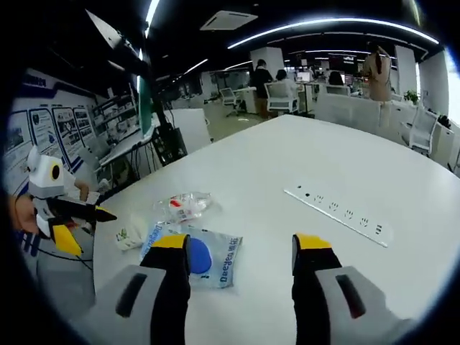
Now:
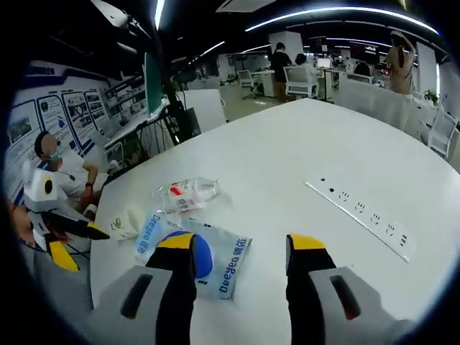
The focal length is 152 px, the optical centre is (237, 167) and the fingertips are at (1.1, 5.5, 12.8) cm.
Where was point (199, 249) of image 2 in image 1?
[199, 250]
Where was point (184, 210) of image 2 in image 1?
[183, 219]
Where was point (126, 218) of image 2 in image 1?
[131, 228]
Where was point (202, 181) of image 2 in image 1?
[197, 194]
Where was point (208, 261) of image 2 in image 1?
[207, 259]
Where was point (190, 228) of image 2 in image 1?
[189, 234]
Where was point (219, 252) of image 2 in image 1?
[216, 251]
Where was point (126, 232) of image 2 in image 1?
[131, 241]
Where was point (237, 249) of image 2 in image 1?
[231, 246]
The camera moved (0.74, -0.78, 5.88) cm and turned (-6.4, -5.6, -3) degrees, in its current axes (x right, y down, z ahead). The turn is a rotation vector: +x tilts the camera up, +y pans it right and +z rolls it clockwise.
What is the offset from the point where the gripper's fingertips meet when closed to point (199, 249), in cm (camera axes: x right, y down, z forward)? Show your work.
In image 1: (199, 250)
Lens distortion: too large to triangulate
Depth by eye ≈ 21.1 cm
Right of the camera ≈ -6.1 cm
Down from the camera ≈ 12.9 cm
From the fingertips = (right, down, depth) - fingertips = (-6.1, 12.9, 21.1) - (1.1, 5.5, 12.8) = (-7.2, 7.4, 8.3) cm
Between the fingers? no
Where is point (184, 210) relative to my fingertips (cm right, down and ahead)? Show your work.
In image 1: (183, 219)
Lens distortion: too large to triangulate
Depth by eye ≈ 28.0 cm
Right of the camera ≈ -10.6 cm
Down from the camera ≈ 8.4 cm
From the fingertips = (right, down, depth) - fingertips = (-10.6, 8.4, 28.0) - (1.1, 5.5, 12.8) = (-11.7, 2.9, 15.2) cm
Between the fingers? no
